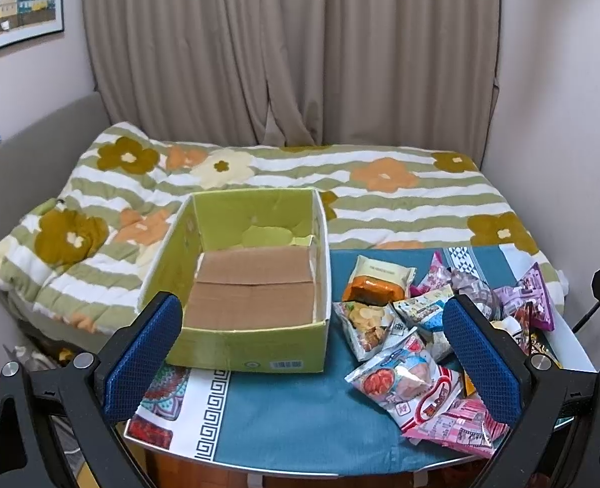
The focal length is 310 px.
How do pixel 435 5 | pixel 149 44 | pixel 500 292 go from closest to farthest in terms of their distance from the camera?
pixel 500 292, pixel 435 5, pixel 149 44

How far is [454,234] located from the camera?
0.901 meters

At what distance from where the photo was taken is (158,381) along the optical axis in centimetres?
39.6

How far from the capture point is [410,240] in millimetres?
911

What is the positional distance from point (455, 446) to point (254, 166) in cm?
122.1

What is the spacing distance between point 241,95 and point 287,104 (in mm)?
243

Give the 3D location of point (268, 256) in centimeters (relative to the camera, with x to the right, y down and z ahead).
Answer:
(-6.0, 2.4, 59.1)

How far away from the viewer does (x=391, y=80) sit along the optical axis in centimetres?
128.1

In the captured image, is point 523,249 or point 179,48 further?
point 179,48

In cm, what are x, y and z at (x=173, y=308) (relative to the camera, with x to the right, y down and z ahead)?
(-4.8, 2.5, 10.9)

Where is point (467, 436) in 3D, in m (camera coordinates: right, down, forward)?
(0.182, 0.223, 0.258)

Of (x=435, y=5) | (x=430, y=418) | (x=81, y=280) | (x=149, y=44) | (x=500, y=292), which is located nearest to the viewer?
(x=430, y=418)

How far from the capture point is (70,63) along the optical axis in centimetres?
103.1

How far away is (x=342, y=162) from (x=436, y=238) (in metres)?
0.567

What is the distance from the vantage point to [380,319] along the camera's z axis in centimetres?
40.2

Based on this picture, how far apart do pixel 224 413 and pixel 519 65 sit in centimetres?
154.9

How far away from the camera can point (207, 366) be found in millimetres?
403

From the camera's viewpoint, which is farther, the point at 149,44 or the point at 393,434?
the point at 149,44

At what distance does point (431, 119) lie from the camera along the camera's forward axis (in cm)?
142.9

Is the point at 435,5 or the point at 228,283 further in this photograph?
the point at 435,5

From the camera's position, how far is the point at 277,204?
58.5cm

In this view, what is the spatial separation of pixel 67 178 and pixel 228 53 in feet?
3.090

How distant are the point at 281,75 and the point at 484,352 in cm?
142.4
